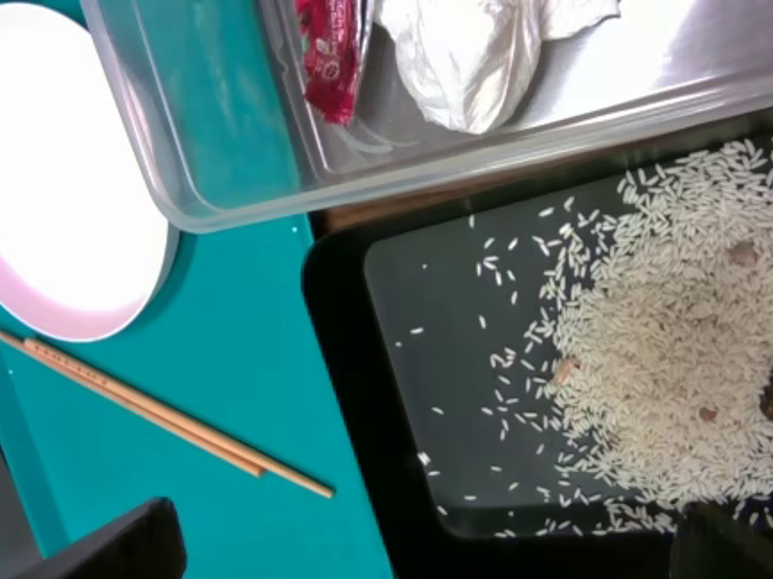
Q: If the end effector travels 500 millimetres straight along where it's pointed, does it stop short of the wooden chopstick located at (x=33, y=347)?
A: No.
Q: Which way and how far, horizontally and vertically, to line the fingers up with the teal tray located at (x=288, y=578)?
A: 88 millimetres left, 233 millimetres down.
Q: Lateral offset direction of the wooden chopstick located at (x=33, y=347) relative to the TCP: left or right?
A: Left.
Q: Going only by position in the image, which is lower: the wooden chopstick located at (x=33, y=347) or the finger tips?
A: The finger tips.
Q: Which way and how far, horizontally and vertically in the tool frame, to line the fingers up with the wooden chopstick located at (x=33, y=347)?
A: 268 millimetres left, 109 millimetres down.
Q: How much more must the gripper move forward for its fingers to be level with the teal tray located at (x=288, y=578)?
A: 195 millimetres.
